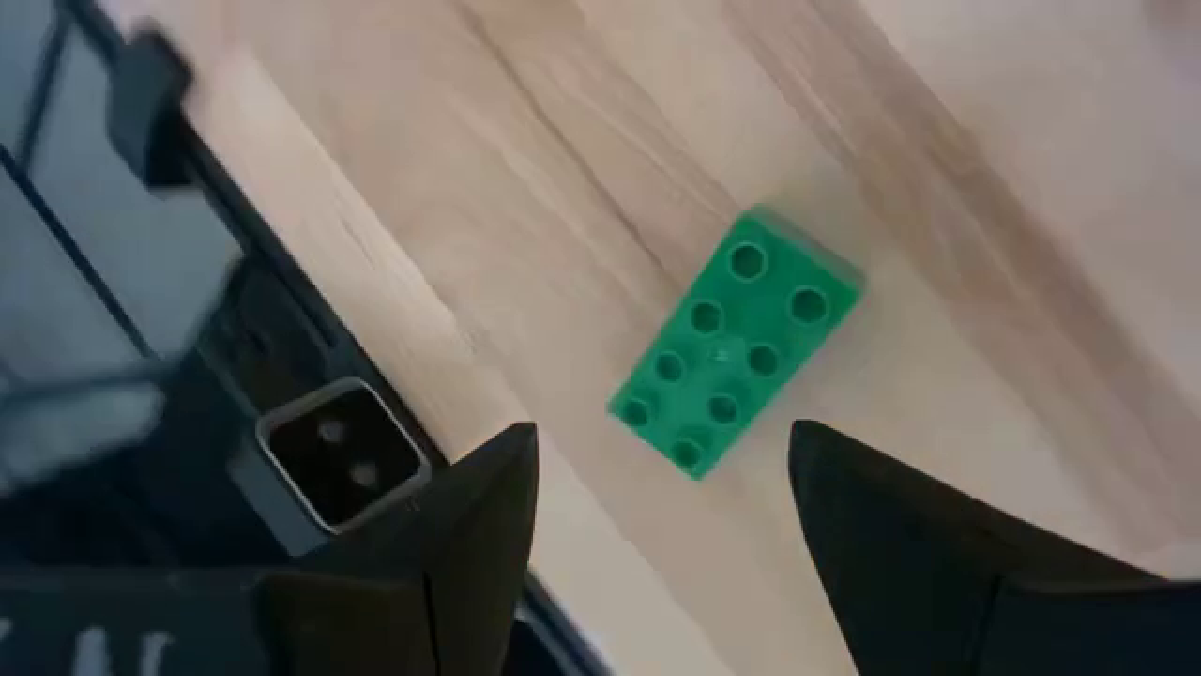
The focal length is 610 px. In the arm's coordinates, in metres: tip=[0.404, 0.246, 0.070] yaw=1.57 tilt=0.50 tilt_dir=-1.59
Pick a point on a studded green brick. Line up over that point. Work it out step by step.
Studded green brick: pixel (736, 342)
Going straight down, the gripper lands at: (736, 361)
Offset right in the picture ≈ 0.000 m
Offset up in the picture ≈ 0.005 m
Picture right, in the arm's axes = (cos(yaw), sin(yaw)) = (cos(1.57), sin(1.57)) = (0.001, 1.000)
Picture up, in the arm's axes = (-sin(yaw), cos(yaw)) = (-1.000, 0.001)
Move = offset right × picture right + offset up × picture up = 0.000 × (0.001, 1.000) + 0.005 × (-1.000, 0.001) = (-0.005, 0.000) m
New position = tip + move = (0.404, 0.246) + (-0.005, 0.000) = (0.399, 0.246) m
Length of the move = √((-0.005)² + 0.000²) = 0.005 m
Already lined up (within 0.02 m)? 0.005 < 0.02, so yes
